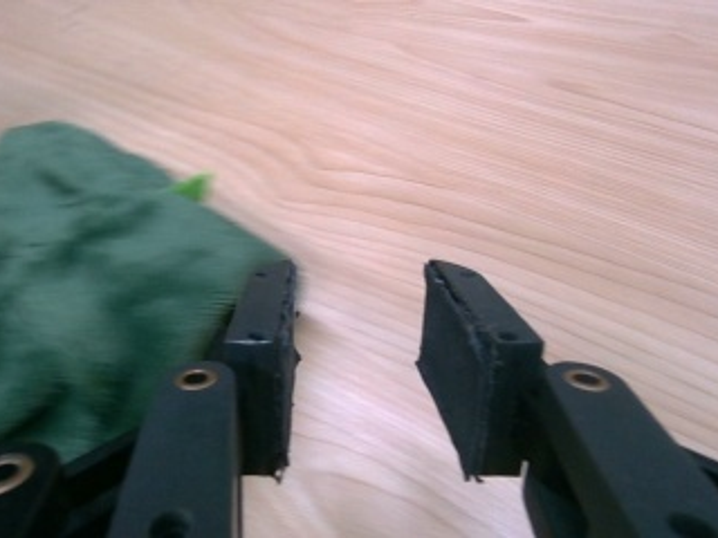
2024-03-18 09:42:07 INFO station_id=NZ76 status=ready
### What depth does the camera see the cloth located at (x=34, y=303) at? Report lengths in cm.
13.1 cm

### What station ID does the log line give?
The station ID in the log line is NZ76.

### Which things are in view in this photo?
A dark green cloth with a small bright green piece at its edge, a light wooden surface and a black two-fingered gripper are in view.

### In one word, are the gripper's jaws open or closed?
Open

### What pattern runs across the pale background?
Wavy wood grain lines

### Give the depth of the spot at pixel (x=243, y=281) relative to the camera. Report lengths in cm.
12.7 cm

